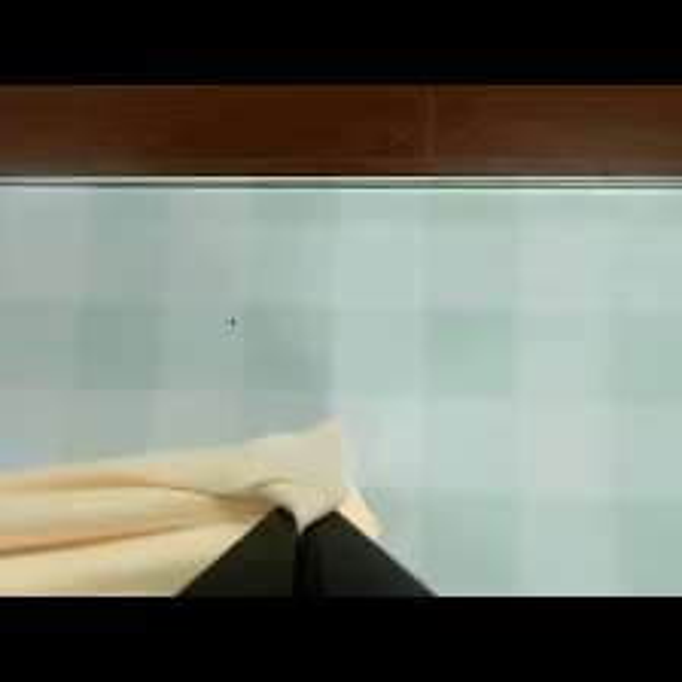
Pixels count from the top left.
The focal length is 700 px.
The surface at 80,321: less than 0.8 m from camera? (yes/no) yes
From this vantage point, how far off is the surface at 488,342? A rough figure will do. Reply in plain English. It's 0.33 m away.
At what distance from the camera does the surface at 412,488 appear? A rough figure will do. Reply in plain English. The surface at 412,488 sits about 0.32 m away.
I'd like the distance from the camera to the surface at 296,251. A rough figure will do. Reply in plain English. Roughly 0.35 m.
